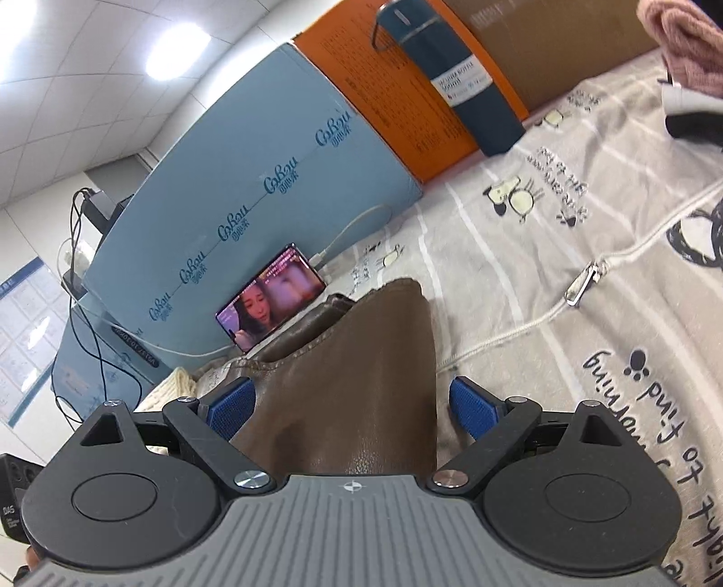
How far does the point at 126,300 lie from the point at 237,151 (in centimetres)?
28.7

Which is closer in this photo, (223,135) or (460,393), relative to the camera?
(460,393)

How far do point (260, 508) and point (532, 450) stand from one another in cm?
6.9

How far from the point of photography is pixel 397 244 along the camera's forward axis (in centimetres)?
35.7

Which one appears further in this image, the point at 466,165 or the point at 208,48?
the point at 208,48

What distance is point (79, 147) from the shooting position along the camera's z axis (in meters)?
2.270

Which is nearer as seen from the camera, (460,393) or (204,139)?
(460,393)

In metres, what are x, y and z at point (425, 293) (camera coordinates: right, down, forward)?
(0.054, -0.005, 0.243)

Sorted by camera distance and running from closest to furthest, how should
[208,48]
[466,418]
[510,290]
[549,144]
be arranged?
1. [466,418]
2. [510,290]
3. [549,144]
4. [208,48]

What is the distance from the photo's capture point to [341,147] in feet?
1.295

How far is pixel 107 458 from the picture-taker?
0.170ft

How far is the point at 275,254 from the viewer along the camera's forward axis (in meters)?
0.439

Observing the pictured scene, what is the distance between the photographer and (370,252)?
0.404 meters

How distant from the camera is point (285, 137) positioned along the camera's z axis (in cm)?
38.2

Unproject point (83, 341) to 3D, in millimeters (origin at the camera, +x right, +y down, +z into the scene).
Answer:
(-519, 80, 500)

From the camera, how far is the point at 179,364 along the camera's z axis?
0.499 metres

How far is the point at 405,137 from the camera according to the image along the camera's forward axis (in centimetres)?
42.0

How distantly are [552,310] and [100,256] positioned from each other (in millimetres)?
551

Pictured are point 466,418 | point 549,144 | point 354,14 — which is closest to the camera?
point 466,418

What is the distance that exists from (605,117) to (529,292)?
0.201 metres

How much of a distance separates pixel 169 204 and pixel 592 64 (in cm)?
64.5

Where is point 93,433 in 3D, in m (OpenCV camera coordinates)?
(-0.065, 0.034, 0.062)

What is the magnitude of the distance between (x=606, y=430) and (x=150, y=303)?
1.760 ft
